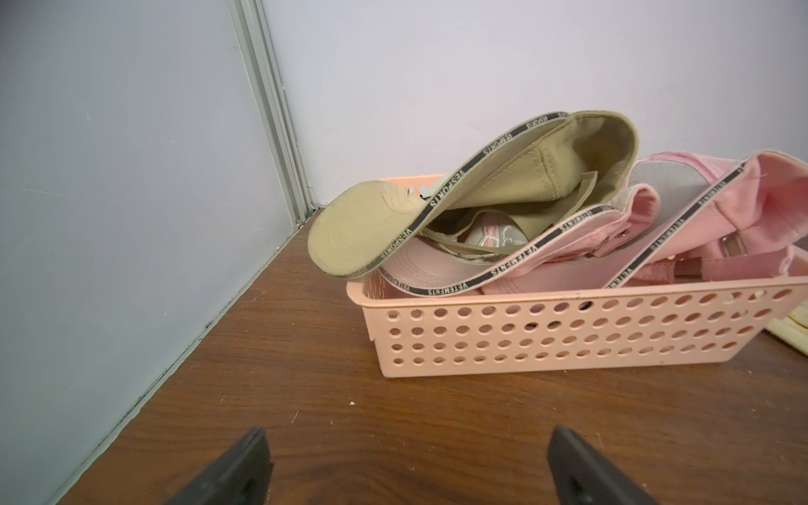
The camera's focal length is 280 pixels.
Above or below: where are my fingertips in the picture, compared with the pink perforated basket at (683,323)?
below

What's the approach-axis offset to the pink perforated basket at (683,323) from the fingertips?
3.8 inches

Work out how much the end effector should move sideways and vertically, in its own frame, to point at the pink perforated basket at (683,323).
right: 7.6 inches, then down: 1.1 inches

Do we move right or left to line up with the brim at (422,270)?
right

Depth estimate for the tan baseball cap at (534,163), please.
7.3 inches

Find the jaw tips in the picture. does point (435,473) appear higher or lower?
lower

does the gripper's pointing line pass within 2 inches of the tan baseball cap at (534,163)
nope

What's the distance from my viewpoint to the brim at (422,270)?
7.5 inches

